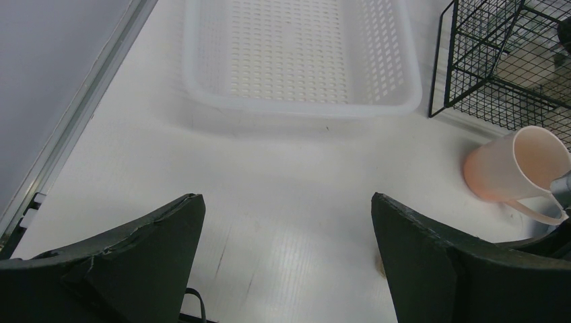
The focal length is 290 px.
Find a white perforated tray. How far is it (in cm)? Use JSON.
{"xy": [303, 107], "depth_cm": 29.8}
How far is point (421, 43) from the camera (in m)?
0.497
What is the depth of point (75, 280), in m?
0.062
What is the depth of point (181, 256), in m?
0.120
